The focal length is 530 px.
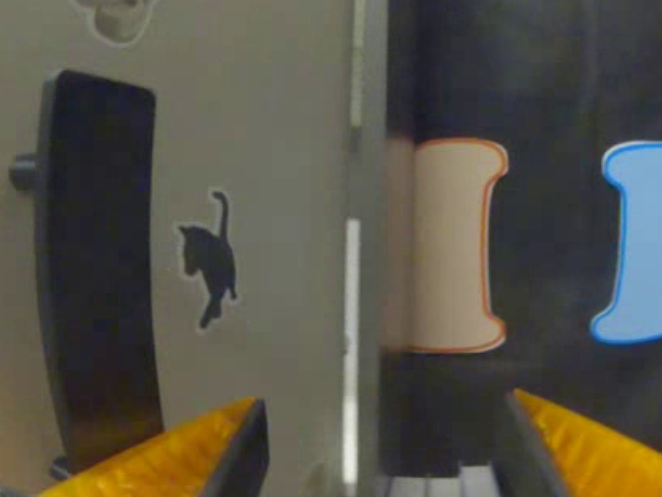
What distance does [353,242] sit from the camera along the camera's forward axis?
1.045ft

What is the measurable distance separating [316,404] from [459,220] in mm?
412

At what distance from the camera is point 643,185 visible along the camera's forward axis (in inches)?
23.04

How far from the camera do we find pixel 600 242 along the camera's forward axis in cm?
61.3

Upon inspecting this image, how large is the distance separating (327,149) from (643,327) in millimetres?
587

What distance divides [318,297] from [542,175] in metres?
0.45

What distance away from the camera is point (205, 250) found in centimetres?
20.4

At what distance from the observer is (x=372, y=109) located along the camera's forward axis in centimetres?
30.0

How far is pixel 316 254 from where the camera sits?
286 mm

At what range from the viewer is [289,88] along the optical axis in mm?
245

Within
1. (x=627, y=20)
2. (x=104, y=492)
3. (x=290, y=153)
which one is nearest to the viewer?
(x=104, y=492)

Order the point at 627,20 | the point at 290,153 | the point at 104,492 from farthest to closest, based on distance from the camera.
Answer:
the point at 627,20 → the point at 290,153 → the point at 104,492

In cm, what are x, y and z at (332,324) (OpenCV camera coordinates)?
(0.1, 5.3, 31.1)

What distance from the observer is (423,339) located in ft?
2.24

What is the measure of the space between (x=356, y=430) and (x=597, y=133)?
1.688 feet

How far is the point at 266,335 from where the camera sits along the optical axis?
24.9 cm

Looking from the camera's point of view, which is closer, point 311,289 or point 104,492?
point 104,492

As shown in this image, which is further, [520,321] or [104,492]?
[520,321]

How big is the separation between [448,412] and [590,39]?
62.5 centimetres

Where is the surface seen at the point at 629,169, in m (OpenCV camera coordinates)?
(0.391, -0.110, 0.586)

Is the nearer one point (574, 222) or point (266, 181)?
point (266, 181)

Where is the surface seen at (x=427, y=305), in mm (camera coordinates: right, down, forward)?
(127, 88, 673)

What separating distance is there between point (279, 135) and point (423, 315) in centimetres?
48.7
